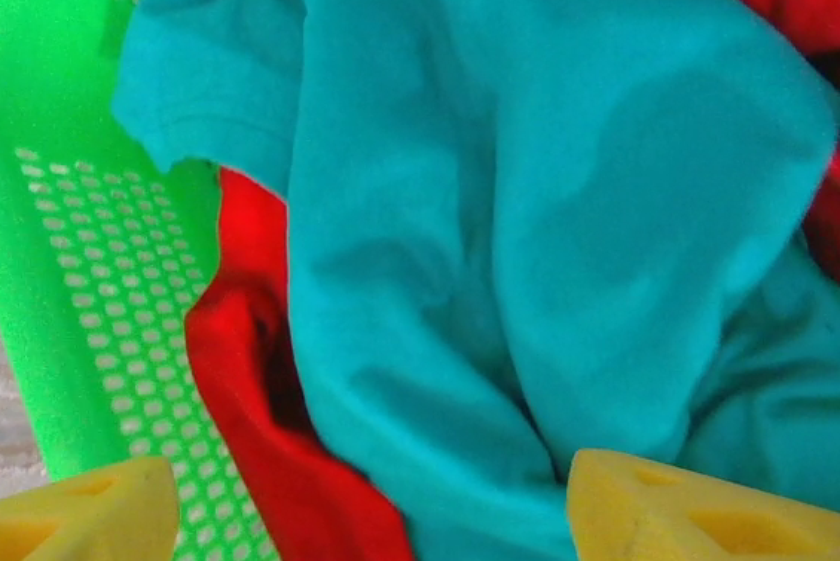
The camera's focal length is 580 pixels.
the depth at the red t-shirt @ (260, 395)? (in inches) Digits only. 7.3
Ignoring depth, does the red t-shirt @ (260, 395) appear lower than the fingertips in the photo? no
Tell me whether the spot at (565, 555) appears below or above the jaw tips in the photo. below
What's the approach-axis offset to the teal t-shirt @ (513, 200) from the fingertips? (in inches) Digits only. 2.6
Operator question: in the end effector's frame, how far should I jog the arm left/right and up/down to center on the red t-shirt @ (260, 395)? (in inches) left by 1.3; down by 1.8
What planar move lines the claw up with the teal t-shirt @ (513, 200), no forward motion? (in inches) right by 1.4; up by 1.0
